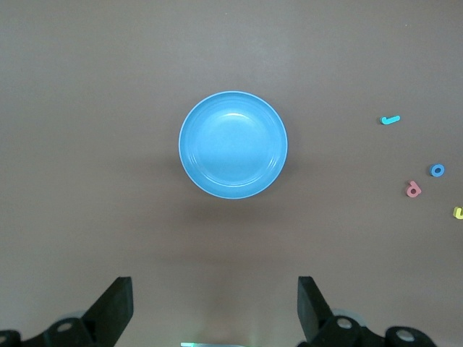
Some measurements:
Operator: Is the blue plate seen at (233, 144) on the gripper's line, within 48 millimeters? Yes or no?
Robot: No.
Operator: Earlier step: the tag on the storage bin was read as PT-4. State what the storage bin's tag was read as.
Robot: PT-4
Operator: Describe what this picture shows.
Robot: A round plate sits on a plain grey-brown surface, with a few small colorful letter-like pieces to the right and dark gripper fingers at the bottom edge.
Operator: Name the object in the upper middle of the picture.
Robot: It is a blue plate.
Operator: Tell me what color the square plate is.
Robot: The plate is round, and it's blue.
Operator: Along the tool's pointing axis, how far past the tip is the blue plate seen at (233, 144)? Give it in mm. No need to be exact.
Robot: About 373 millimeters.
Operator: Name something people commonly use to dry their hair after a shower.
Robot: A towel
